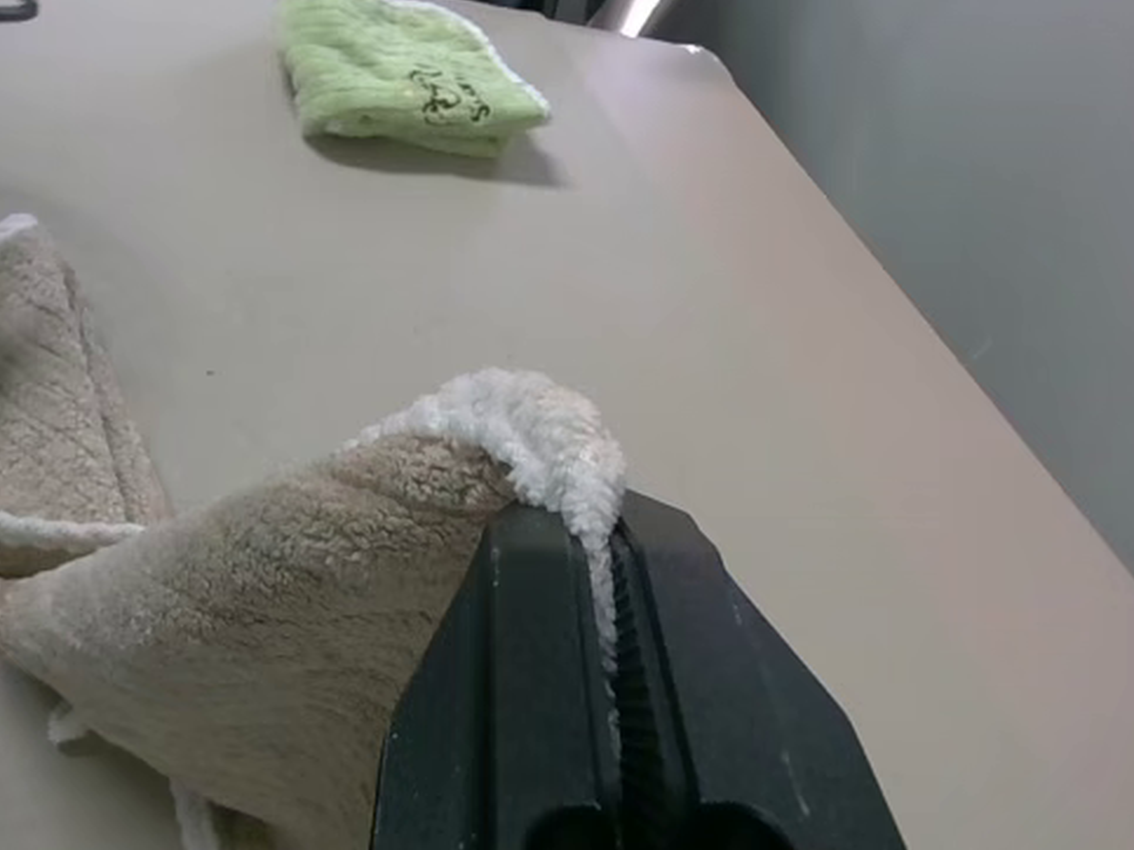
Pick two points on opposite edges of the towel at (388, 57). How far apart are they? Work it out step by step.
Actual size ≈ 15.6 cm
Endpoints: (283, 44), (515, 74)
Size in the image = sqrt((515 - 283)^2 + (74 - 44)^2) = 234 px
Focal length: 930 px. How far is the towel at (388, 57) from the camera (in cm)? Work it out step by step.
Distance = focal length * actual size / size in the image = 930 * 15.6 / 234 = 62.0 cm
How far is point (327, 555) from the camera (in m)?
0.12
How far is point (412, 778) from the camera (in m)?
0.06
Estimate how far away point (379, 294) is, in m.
0.49
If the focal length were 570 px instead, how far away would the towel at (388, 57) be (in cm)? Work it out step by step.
Distance = focal length * actual size / size in the image = 570 * 15.6 / 234 = 38.0 cm
